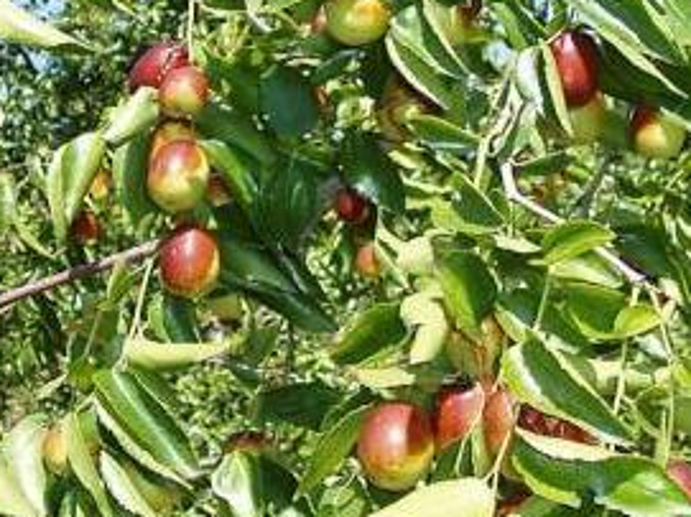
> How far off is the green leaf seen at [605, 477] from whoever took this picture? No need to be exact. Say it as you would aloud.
Twenty-one inches.
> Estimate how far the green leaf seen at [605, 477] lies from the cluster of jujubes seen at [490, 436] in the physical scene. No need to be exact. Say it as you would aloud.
Two inches.
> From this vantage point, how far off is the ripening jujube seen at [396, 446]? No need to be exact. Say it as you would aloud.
Twenty-four inches.
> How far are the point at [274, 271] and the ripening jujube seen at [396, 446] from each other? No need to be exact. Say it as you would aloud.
Five inches.
